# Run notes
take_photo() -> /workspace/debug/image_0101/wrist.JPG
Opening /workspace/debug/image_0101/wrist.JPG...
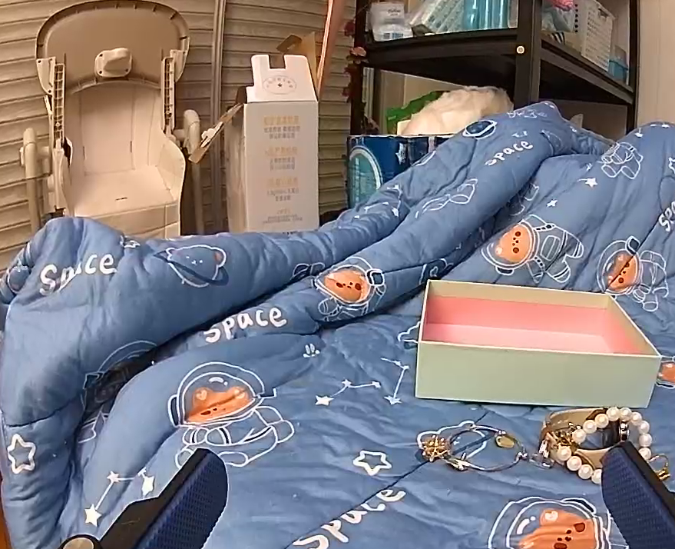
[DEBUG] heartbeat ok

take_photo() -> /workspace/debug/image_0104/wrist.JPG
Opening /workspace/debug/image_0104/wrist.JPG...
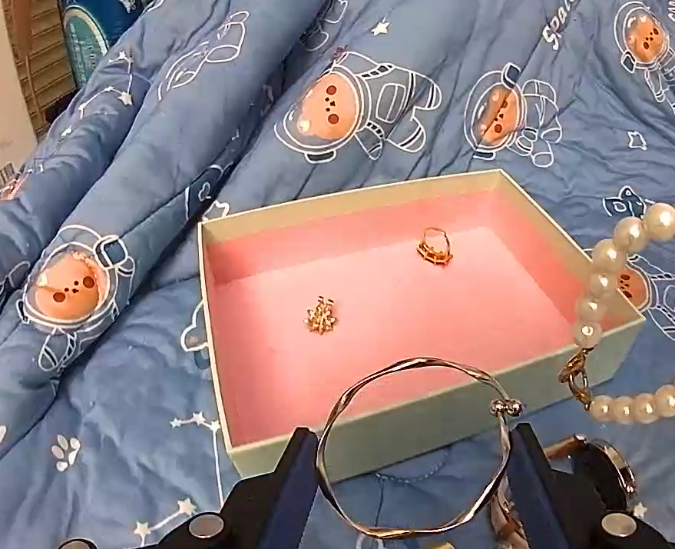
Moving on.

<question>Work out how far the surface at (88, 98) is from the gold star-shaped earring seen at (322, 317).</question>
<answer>Around 26 centimeters, point to point.</answer>
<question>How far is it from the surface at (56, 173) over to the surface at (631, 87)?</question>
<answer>49 centimeters or so.</answer>
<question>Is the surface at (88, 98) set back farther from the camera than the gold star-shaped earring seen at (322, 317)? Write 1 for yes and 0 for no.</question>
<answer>1</answer>
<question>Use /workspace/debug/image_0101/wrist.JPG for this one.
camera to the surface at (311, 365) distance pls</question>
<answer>It's 39 centimeters away.</answer>
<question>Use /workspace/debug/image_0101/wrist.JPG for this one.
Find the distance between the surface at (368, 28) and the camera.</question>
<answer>The surface at (368, 28) sits about 105 centimeters away.</answer>
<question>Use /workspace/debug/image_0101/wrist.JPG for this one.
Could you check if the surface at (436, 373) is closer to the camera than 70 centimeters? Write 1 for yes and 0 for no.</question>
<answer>1</answer>
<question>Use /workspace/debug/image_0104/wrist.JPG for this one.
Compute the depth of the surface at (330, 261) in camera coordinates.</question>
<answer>Somewhere near 31 centimeters.</answer>
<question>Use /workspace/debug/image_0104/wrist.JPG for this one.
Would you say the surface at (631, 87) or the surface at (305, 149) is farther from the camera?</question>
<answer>The surface at (631, 87).</answer>
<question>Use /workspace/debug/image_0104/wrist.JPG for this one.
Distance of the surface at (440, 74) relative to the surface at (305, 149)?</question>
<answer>roughly 11 centimeters</answer>
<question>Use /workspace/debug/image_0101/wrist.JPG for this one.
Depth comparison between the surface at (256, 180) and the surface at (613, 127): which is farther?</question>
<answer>The surface at (613, 127) is farther.</answer>
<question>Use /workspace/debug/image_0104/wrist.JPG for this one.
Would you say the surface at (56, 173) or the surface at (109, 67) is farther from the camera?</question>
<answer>the surface at (109, 67)</answer>
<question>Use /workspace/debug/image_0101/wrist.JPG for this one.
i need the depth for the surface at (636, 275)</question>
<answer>That's 49 centimeters.</answer>
